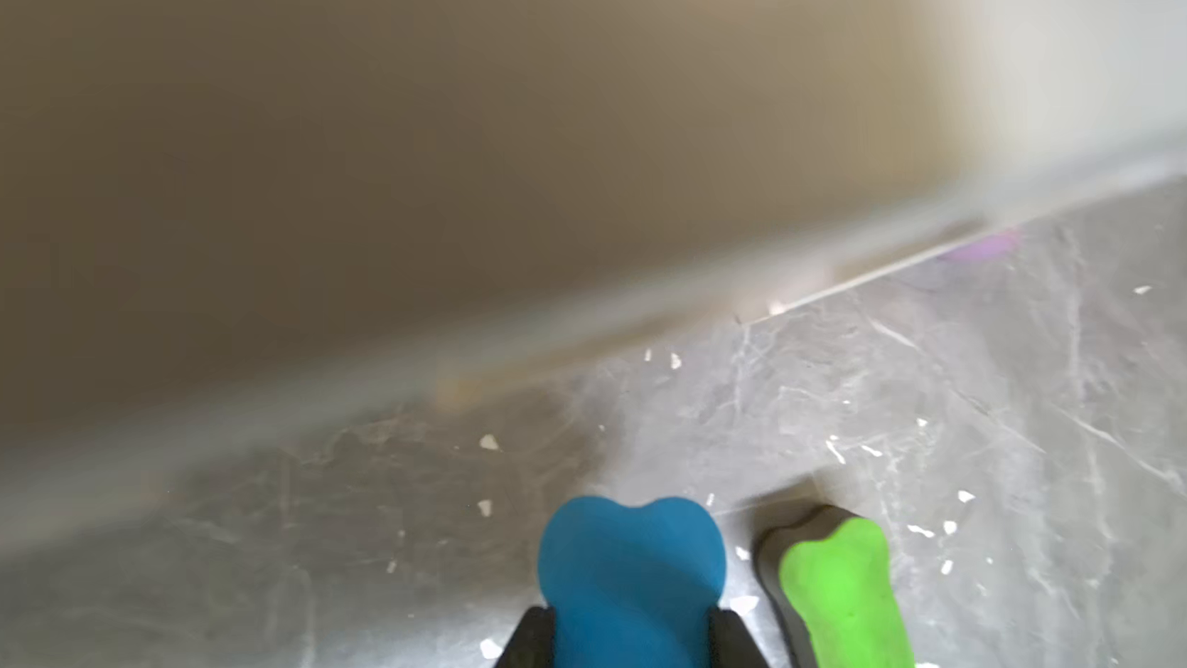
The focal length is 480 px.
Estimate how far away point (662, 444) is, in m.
0.157
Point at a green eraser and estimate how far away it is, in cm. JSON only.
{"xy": [824, 558], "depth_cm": 14.3}
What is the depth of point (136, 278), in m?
0.129
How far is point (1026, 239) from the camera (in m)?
0.198
